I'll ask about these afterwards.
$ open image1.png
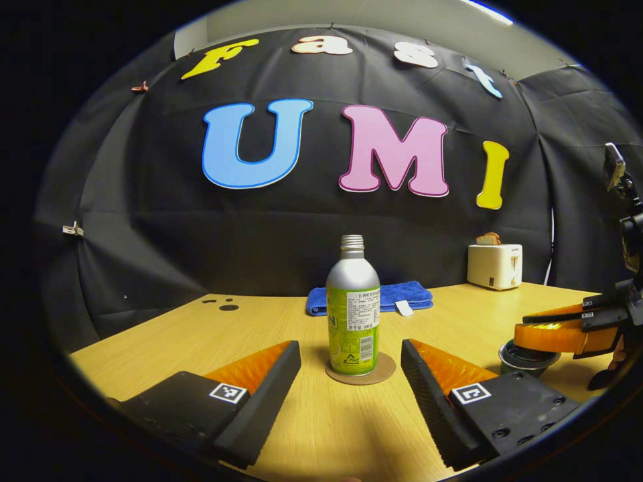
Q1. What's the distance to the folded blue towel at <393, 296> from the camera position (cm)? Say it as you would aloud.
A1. fifty-five centimetres

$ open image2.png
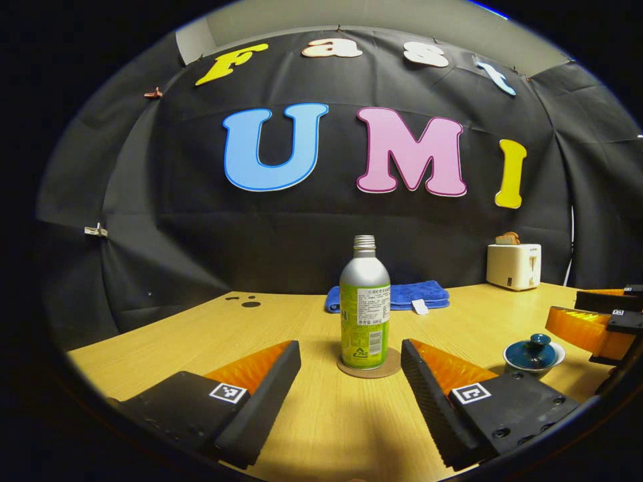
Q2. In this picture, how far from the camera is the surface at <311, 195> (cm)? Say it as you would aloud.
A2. sixty centimetres

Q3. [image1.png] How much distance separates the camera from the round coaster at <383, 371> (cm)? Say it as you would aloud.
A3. twenty-three centimetres

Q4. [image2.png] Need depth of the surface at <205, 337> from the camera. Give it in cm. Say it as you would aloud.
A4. thirty-five centimetres

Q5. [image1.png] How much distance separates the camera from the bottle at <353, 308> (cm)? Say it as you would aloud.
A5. twenty-two centimetres

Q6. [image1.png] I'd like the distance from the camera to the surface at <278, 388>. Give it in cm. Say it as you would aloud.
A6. nine centimetres

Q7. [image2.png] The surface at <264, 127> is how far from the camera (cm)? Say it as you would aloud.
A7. fifty-six centimetres

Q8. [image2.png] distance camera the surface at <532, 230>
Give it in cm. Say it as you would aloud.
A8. fifty-six centimetres

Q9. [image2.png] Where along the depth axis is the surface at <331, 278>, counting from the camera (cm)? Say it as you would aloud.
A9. sixty-six centimetres

